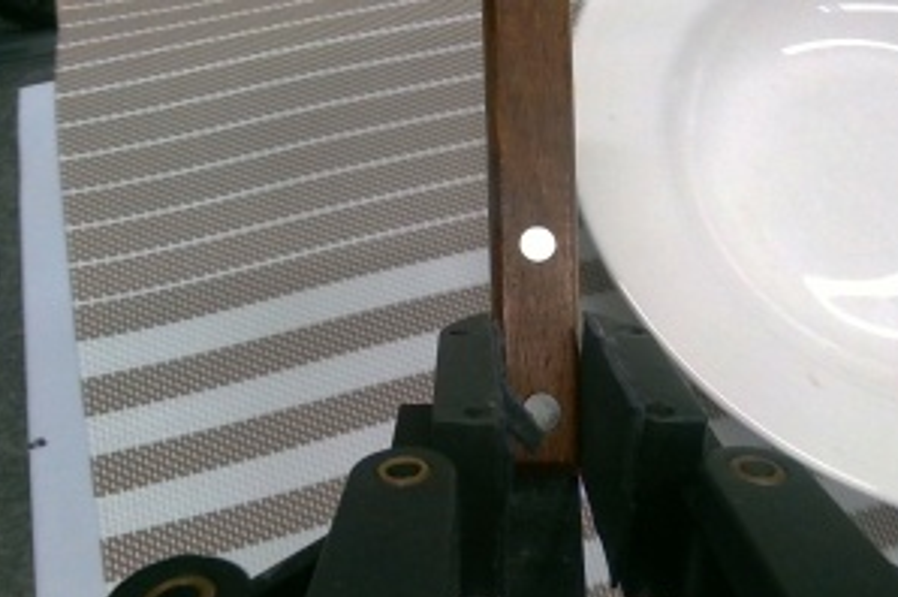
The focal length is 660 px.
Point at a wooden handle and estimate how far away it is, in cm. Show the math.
Pixel: (528, 164)
Edges: (493, 234), (574, 232)
Apparent span = sqrt((574 - 493)**2 + (234 - 232)**2) = 81 px
Actual span ~ 1.3 cm
Distance from the camera = focal length * actual span / apparent span = 660 * 1.3 / 81 = 10.6 cm
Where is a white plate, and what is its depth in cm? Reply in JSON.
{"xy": [842, 152], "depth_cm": 20.7}
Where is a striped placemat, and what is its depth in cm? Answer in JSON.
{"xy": [275, 149], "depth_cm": 20.9}
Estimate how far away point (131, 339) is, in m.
0.189
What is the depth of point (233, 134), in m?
0.210
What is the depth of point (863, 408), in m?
0.161
